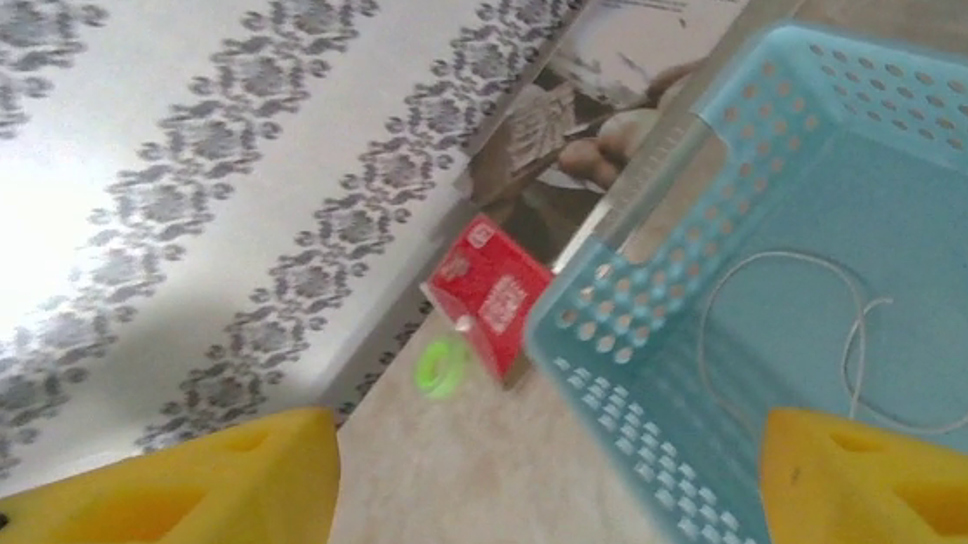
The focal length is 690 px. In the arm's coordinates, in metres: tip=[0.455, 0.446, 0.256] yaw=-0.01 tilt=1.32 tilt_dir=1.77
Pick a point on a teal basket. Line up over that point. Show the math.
Teal basket: at (941, 176)
Spot straight below the gripper: below the picture
Gap right in the picture ≈ 0.059 m
Gap up in the picture ≈ 0.194 m
Picture right, in the arm's axes = (cos(yaw), sin(yaw)) = (cos(-0.01), sin(-0.01)) = (1.000, -0.010)
Picture up, in the arm's axes = (-sin(yaw), cos(yaw)) = (0.010, 1.000)
Move = gap right × picture right + gap up × picture up = 0.059 × (1.000, -0.010) + 0.194 × (0.010, 1.000) = (0.061, 0.193) m
Goal = tip + move = (0.455, 0.446) + (0.061, 0.193) = (0.516, 0.639) m
Distance to move = √(0.061² + 0.193²) = 0.202 m
Lined up before the move (within 0.02 m)? 0.202 ≥ 0.02, so no
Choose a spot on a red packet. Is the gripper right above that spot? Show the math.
Red packet: at (485, 285)
Spot straight below the gripper: below the picture
Gap right in the picture ≈ -0.243 m
Gap up in the picture ≈ 0.274 m
Picture right, in the arm's axes = (cos(yaw), sin(yaw)) = (cos(-0.01), sin(-0.01)) = (1.000, -0.010)
Picture up, in the arm's axes = (-sin(yaw), cos(yaw)) = (0.010, 1.000)
Move = gap right × picture right + gap up × picture up = -0.243 × (1.000, -0.010) + 0.274 × (0.010, 1.000) = (-0.240, 0.276) m
Goal = tip + move = (0.455, 0.446) + (-0.240, 0.276) = (0.215, 0.722) m
Distance to move = √((-0.240)² + 0.276²) = 0.366 m
Lined up (within 0.02 m)? 0.366 ≥ 0.02, so no
